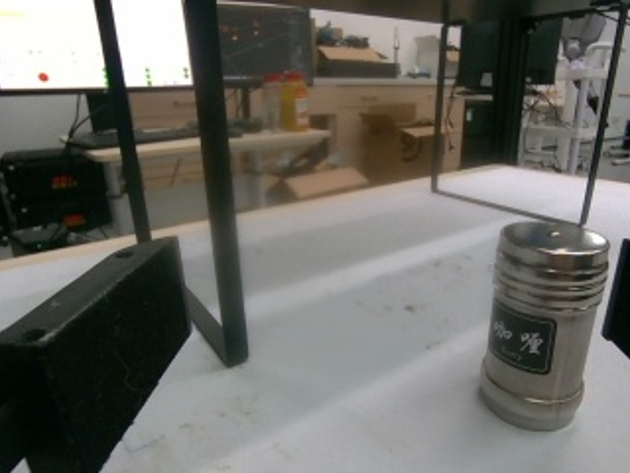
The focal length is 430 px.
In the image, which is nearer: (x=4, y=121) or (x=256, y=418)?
(x=256, y=418)

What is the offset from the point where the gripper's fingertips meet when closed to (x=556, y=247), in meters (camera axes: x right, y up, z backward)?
(0.069, 0.004, -0.038)

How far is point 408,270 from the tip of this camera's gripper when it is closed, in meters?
0.22

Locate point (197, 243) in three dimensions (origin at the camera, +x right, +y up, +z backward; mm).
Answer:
(-105, -6, -399)

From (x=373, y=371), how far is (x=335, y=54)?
2.81m

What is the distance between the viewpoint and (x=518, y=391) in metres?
0.17

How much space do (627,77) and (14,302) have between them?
14.969 ft

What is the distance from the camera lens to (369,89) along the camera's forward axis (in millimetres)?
2838

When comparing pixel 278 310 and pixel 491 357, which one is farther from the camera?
pixel 278 310

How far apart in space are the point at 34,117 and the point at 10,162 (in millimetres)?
700

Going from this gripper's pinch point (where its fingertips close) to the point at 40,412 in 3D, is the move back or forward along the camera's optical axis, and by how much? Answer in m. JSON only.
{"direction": "back", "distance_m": 0.055}

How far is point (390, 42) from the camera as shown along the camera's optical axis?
2.98 metres

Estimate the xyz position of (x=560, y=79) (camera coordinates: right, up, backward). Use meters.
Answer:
(1.456, 0.931, -2.406)

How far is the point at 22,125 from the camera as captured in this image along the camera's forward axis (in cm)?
257.4

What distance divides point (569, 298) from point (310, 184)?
2.30 m

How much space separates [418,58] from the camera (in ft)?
10.21

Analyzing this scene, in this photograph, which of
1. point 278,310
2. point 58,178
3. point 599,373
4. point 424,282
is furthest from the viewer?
point 58,178

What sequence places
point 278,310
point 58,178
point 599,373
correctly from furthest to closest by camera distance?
point 58,178, point 278,310, point 599,373

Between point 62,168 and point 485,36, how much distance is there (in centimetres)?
217.7

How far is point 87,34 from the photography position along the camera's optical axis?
1.42 m

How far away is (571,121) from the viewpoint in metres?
2.58

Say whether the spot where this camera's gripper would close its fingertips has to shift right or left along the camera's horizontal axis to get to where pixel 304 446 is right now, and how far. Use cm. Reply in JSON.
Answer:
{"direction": "left", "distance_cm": 2.4}

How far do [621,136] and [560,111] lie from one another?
1.74 meters

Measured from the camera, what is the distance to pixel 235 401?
0.655ft

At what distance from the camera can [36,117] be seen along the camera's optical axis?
2599 millimetres

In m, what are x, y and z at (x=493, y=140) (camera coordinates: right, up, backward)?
(0.665, 0.356, -1.536)

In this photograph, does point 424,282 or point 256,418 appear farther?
point 424,282
